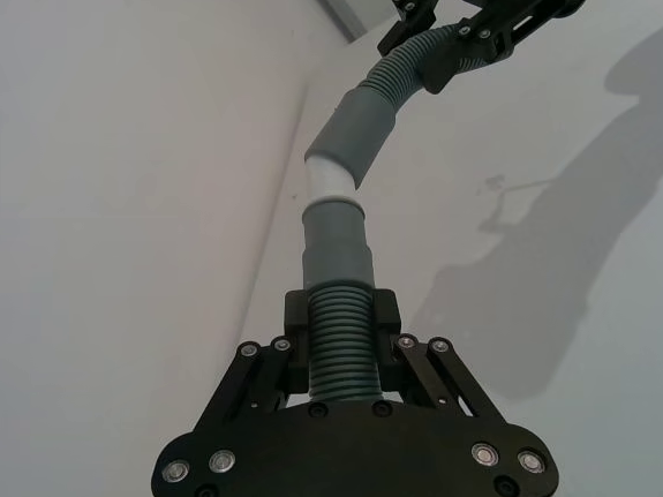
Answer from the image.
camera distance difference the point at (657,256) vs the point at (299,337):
123 millimeters.
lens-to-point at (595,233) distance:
302 millimeters.
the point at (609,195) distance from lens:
310 millimeters.
